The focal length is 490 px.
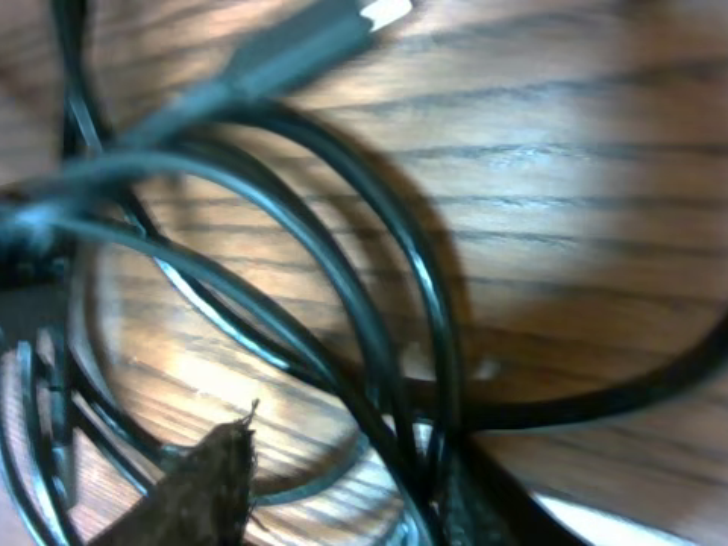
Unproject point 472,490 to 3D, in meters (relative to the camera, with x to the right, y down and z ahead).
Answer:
(0.016, 0.032, 0.073)

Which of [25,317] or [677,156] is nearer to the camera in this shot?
[677,156]

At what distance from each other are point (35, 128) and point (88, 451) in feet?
0.335

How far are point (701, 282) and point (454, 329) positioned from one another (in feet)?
0.123

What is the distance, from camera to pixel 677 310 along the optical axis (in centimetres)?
7.4

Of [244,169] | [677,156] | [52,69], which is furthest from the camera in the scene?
[52,69]

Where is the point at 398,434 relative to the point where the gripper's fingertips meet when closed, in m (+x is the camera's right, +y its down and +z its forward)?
(0.009, -0.004, -0.001)

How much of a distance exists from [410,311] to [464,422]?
0.076 feet

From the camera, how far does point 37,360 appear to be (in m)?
0.142

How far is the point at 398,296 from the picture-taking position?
9.3cm

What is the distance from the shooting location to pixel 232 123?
9.6 cm

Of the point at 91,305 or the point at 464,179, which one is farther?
the point at 91,305

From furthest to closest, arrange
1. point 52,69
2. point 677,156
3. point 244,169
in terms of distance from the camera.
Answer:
point 52,69
point 244,169
point 677,156

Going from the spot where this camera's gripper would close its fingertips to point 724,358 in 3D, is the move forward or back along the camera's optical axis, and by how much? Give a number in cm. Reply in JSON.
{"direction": "back", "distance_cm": 2.2}

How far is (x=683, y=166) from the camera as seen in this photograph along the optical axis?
68 millimetres

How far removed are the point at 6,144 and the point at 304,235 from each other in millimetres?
99

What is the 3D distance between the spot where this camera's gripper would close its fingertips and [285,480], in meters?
0.035

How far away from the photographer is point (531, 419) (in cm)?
8.8

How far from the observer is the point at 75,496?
6.69 inches

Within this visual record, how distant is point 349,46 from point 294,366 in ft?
0.212

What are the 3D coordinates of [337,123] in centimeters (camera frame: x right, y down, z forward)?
(-0.5, -2.7, 8.8)

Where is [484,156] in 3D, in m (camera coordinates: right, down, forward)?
(0.019, -0.019, 0.079)

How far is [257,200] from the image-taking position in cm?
9.2

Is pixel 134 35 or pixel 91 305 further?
pixel 91 305

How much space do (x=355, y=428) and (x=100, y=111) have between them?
0.303 ft

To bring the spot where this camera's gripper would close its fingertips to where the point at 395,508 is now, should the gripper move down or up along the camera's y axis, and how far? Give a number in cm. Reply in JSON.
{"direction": "down", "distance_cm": 1.8}

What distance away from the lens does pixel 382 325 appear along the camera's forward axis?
9.3cm
